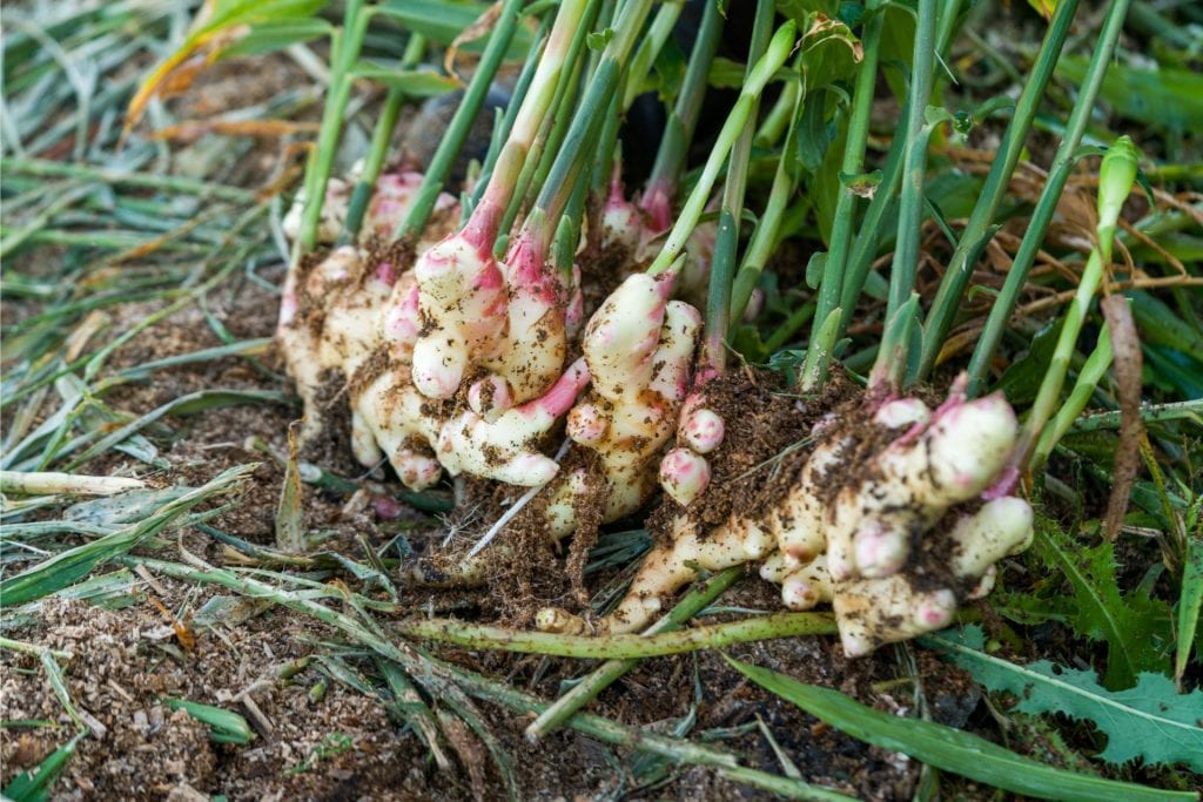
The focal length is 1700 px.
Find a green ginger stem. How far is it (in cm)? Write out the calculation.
Position in the image: (846, 204)
Edges: (813, 389), (882, 9)
Size in the image = √((882 - 813)² + (389 - 9)²) = 386 px
Real size ≈ 15.0 cm
Depth = focal length · real size / size in the image = 1700 · 15.0 / 386 = 66.1 cm
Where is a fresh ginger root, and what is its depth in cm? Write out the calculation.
Position in the image: (860, 528)
Edges: (543, 625), (1001, 470)
Size in the image = √((1001 - 543)² + (625 - 470)²) = 484 px
Real size ≈ 17.2 cm
Depth = focal length · real size / size in the image = 1700 · 17.2 / 484 = 60.4 cm
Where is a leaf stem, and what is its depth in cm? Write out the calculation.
Position in the image: (622, 641)
Edges: (405, 634), (835, 631)
Size in the image = √((835 - 405)² + (634 - 631)²) = 430 px
Real size ≈ 16.1 cm
Depth = focal length · real size / size in the image = 1700 · 16.1 / 430 = 63.7 cm
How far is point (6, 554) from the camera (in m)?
0.688
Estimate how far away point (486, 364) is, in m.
0.684
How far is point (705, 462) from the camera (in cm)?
65.6
